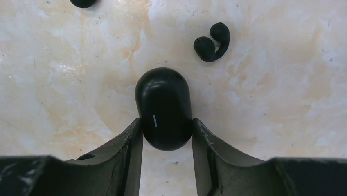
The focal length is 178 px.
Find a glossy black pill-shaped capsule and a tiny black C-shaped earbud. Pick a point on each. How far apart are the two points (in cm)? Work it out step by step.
Glossy black pill-shaped capsule: at (164, 98), depth ≈ 12.0 cm
Tiny black C-shaped earbud: at (212, 43), depth ≈ 12.1 cm
Gap in the image plane ≈ 5.0 cm
Depth gap = 12.1 - 12.0 = 0.1 cm
Total distance = sqrt(gap in the image plane^2 + depth gap^2) = sqrt(5.0^2 + 0.1^2) = 5.0 cm
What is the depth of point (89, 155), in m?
0.076
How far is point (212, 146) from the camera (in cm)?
8.9
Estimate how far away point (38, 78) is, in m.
0.133
